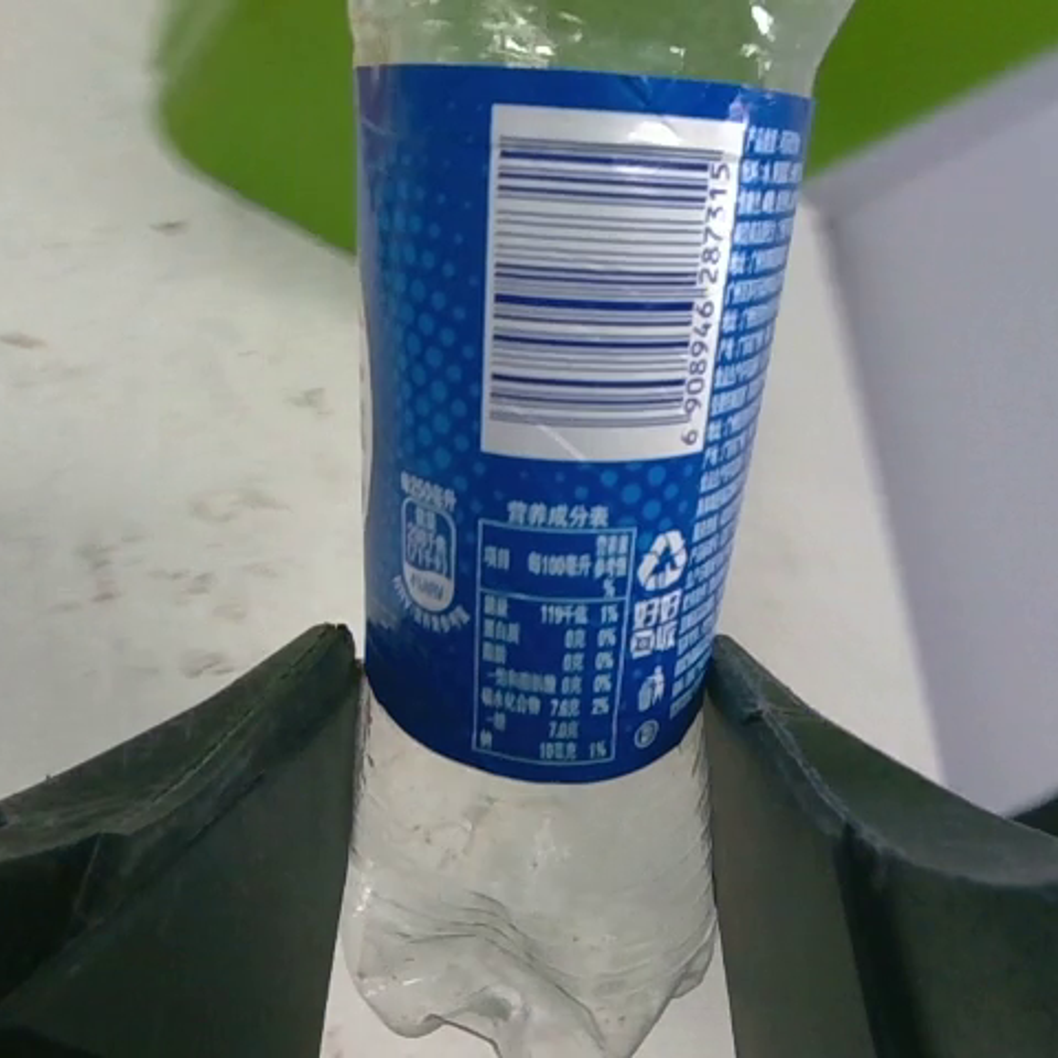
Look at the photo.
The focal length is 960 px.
[request] What is the 3D position of the label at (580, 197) relative to the camera, given as x, y, z in cm with axes x right, y up, z backward?
[reply] (0.2, 3.2, -9.0)
